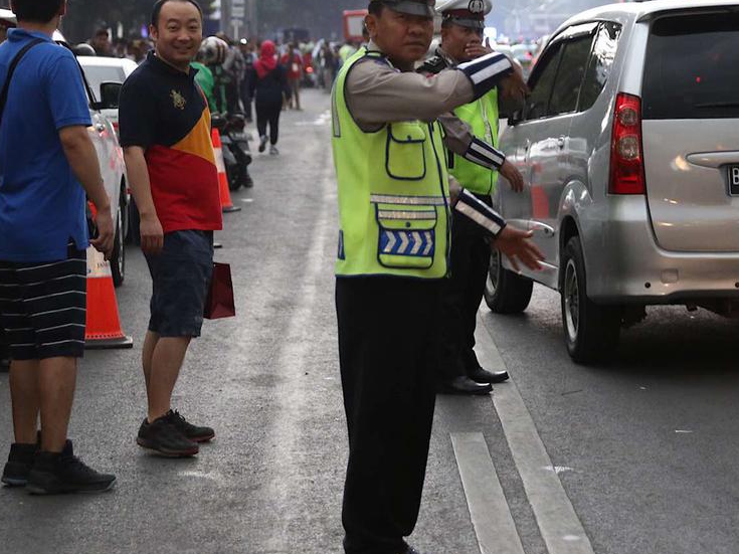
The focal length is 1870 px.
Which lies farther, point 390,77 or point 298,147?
point 298,147

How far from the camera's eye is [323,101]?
59825 millimetres

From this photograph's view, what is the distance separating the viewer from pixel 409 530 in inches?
215

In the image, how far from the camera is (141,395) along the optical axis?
8.77 meters

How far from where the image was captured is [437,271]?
5.28m

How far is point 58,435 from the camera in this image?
6.79 m

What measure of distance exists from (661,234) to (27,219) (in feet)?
10.6

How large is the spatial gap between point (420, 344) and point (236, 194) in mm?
16752

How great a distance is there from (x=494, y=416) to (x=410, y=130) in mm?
3039

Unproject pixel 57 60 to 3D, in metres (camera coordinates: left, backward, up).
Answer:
(1.10, -6.63, 0.76)

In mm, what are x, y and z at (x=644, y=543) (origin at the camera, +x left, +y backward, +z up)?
(-859, -5842, -831)

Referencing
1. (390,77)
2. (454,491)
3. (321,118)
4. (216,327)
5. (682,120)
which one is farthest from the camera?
(321,118)

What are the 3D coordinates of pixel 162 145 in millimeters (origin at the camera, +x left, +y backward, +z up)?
(820, -7426, 522)

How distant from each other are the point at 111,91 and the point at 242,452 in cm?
510

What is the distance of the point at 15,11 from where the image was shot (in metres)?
6.72

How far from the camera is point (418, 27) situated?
17.0 feet

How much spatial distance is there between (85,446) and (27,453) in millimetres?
670

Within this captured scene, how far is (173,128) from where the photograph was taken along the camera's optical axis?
24.3 feet

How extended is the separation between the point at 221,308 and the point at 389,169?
280cm

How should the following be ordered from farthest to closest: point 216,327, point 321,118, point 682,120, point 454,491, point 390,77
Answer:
point 321,118, point 216,327, point 682,120, point 454,491, point 390,77

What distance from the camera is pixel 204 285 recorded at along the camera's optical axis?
7.62 m

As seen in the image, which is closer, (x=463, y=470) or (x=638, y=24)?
(x=463, y=470)

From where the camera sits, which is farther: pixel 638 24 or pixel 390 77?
pixel 638 24
